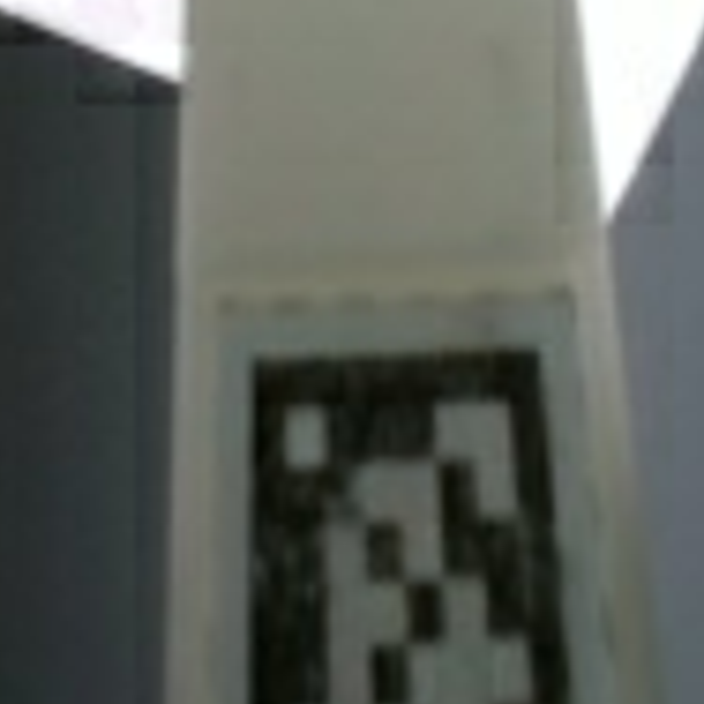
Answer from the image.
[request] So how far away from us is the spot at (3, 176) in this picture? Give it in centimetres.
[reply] 22.1 cm
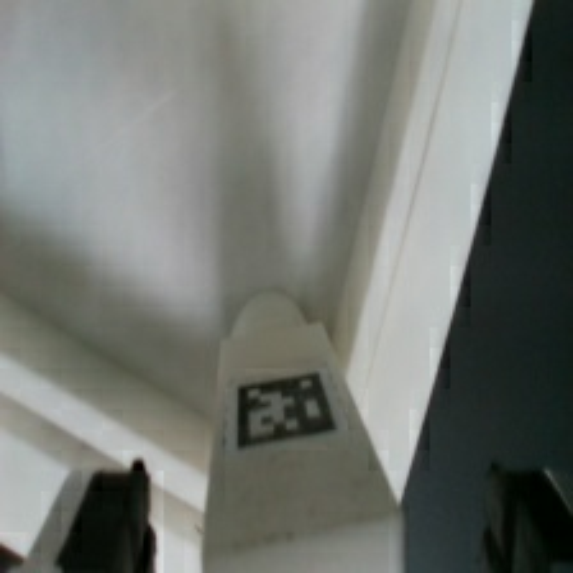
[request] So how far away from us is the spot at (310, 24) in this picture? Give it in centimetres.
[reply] 13.8 cm
